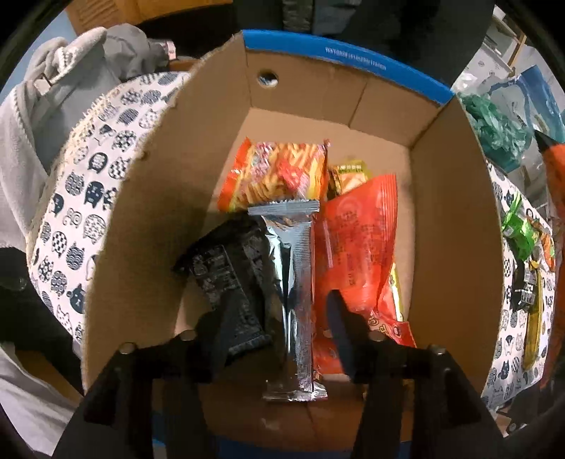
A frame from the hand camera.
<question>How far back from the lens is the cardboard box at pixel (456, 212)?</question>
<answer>0.144 meters.</answer>
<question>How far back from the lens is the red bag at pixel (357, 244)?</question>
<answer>0.143 meters.</answer>
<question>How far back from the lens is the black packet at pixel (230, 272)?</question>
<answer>0.156 meters.</answer>
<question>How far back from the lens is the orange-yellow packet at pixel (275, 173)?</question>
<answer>0.156 meters.</answer>
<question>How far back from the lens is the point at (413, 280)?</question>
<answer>0.191 meters.</answer>
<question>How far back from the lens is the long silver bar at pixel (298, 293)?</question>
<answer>0.126 meters.</answer>
